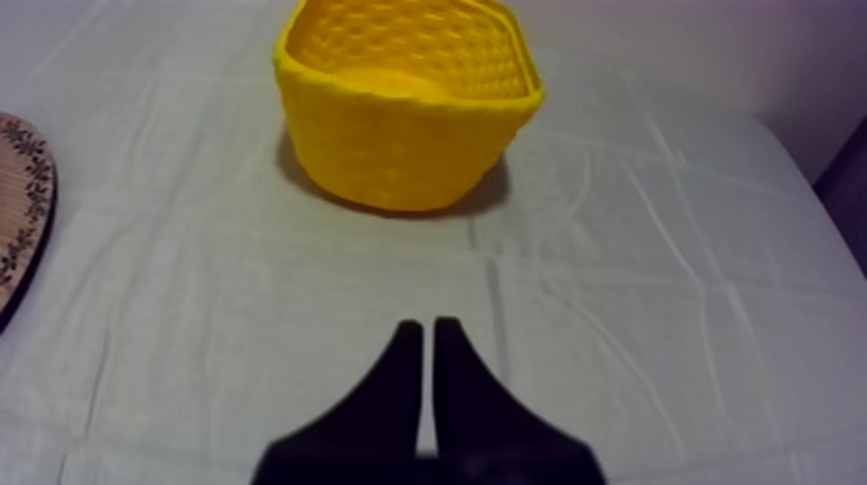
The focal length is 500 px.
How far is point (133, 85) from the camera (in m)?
0.383
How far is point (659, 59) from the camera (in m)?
0.651
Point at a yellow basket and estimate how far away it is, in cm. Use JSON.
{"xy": [408, 78], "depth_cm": 47.0}
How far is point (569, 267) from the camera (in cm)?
36.3
